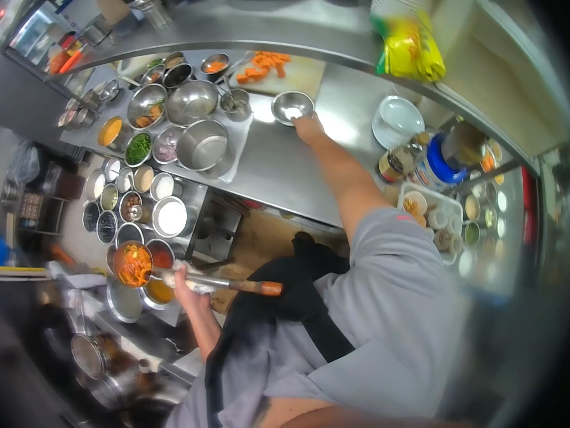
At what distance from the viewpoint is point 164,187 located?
76.7 cm

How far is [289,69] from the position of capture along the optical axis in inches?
31.98

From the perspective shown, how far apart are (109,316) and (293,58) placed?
1669mm

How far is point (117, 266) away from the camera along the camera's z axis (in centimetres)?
51.3

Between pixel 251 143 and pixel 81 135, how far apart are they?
1053mm

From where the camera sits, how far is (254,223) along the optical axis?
5.054 feet

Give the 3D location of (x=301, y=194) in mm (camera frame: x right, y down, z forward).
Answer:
(58, -68, 782)

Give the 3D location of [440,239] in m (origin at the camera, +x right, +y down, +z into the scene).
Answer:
(0.489, 0.084, 0.550)

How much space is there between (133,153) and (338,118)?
0.87 m

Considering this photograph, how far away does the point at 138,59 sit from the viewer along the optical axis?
0.84 meters

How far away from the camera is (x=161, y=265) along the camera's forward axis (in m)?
0.73

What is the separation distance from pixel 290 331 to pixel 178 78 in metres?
1.15

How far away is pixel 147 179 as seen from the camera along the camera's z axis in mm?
805

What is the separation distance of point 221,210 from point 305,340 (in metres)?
1.24

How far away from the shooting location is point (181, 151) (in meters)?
0.70

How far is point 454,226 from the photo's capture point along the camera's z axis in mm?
556

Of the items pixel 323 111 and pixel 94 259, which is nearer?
pixel 323 111

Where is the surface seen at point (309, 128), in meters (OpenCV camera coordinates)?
(0.084, -0.272, 0.667)

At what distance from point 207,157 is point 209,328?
0.60m
